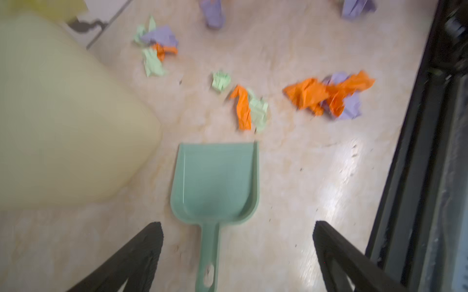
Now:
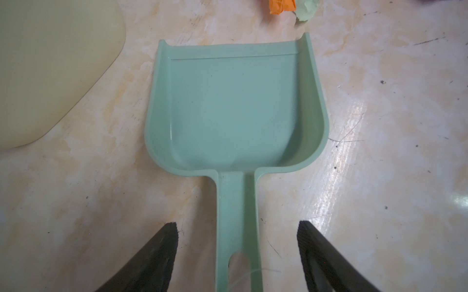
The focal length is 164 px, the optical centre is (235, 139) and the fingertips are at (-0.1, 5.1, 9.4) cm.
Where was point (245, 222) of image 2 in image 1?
[213, 250]
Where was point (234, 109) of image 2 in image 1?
[216, 183]
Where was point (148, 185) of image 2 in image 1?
[170, 224]
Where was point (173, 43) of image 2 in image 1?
[187, 141]
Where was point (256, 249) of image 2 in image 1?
[217, 262]
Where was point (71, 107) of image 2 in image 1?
[132, 177]
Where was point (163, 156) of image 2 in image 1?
[179, 211]
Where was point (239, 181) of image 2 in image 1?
[213, 228]
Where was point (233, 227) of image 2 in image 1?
[208, 252]
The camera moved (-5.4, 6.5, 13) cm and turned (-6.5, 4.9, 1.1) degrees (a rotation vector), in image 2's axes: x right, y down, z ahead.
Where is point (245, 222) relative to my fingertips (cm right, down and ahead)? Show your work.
In image 1: (213, 250)
Lens distortion: small
Without the rotation = (213, 250) rotated by (6.5, -4.9, -1.1) degrees = (202, 227)
Parallax in x = 202 - 245 = -43 px
Pixels from centre = 202 - 235 = -33 px
Depth = (focal length × move right - pixels from centre × move ahead) / parallax = (164 × (-5.4) - (-33) × 13) / (-43) = (-885.6 - (-429)) / (-43) = -456.6 / (-43) = 10.6 cm
Right of the camera ≈ 0.6 cm
Down from the camera ≈ 5.0 cm
From the fingertips = (right, down, depth) - fingertips = (0.6, 5.0, 10.6) - (-0.1, 5.1, 9.4) = (0.7, -0.1, 1.2) cm
Between the fingers? maybe
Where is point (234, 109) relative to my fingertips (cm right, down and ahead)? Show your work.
In image 1: (216, 183)
Lens distortion: small, but non-square pixels can throw off triangulation
Depth ≈ 15.5 cm
Right of the camera = (x - centre x) × depth / focal length = (234 - 235) × 15.5 / 164 = -0.1 cm
Down from the camera = (y - centre y) × depth / focal length = (109 - 139) × 15.5 / 164 = -2.8 cm
From the fingertips = (right, down, depth) - fingertips = (-0.1, -2.8, 15.5) - (-0.1, 5.1, 9.4) = (0.0, -7.9, 6.1) cm
Between the fingers? no
